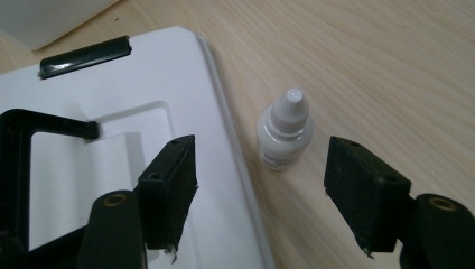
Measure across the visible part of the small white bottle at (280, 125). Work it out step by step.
Physical size ≈ 2.9 cm
Edges: (264, 109), (303, 148)
Apparent size = √((303 − 264)² + (148 − 109)²) = 55 px
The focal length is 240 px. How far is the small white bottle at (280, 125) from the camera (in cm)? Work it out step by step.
Distance = focal length × physical size ÷ apparent size = 240 × 2.9 ÷ 55 = 12.7 cm
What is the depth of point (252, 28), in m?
0.216
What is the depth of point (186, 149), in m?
0.089
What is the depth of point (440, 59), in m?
0.195
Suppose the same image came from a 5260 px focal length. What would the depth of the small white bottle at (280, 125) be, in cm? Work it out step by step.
Distance = focal length × physical size ÷ apparent size = 5260 × 2.9 ÷ 55 = 277.3 cm
